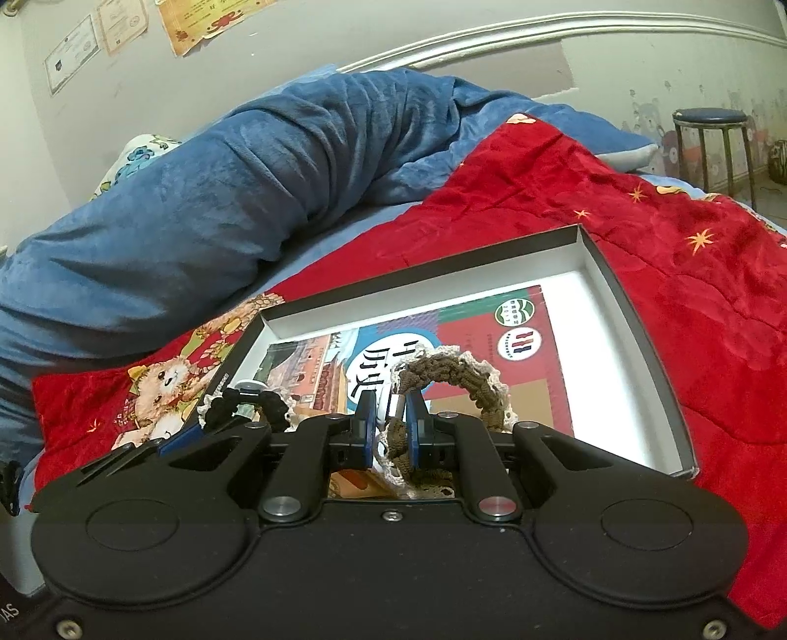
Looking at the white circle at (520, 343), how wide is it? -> Around 3.1 cm, I'd say.
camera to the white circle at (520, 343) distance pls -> I'd say 23.6 cm.
